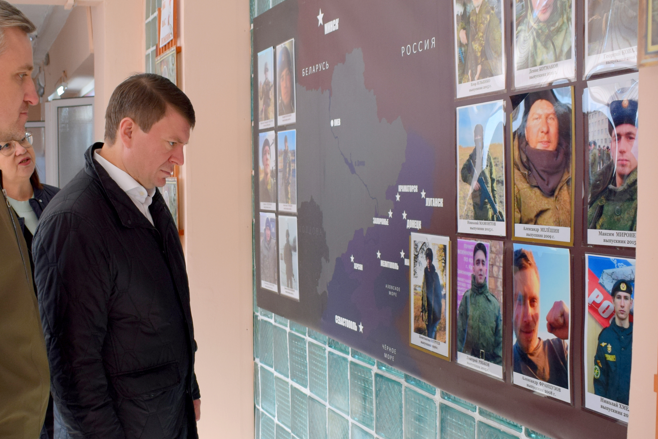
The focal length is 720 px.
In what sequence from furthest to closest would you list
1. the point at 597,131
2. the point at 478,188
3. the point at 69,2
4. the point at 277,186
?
the point at 69,2
the point at 277,186
the point at 478,188
the point at 597,131

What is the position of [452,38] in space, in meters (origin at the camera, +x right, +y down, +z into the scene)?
(0.32, -0.47, 1.87)

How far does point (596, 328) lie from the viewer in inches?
56.8

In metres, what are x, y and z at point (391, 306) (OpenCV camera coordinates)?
(0.19, 0.26, 2.19)

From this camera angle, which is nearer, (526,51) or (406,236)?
(526,51)

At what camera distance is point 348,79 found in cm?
241

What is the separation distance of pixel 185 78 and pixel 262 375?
1449 mm

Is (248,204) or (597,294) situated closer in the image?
(597,294)

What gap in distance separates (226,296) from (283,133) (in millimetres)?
922

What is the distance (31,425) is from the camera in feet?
4.77

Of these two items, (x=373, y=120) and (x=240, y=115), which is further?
(x=240, y=115)

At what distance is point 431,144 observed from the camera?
1.96m

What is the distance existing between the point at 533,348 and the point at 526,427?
206 mm

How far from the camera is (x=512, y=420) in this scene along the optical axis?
5.56 ft

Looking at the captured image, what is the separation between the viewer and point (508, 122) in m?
1.67

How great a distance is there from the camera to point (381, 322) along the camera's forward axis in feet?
7.38

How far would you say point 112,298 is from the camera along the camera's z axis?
5.92 feet

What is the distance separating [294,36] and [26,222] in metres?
1.32

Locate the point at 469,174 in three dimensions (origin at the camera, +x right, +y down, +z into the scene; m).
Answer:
(0.35, -0.11, 1.81)

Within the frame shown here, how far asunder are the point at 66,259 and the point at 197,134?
1731mm

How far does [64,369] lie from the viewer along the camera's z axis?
1.72m

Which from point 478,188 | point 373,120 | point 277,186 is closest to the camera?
point 478,188

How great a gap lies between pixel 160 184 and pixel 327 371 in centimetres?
104
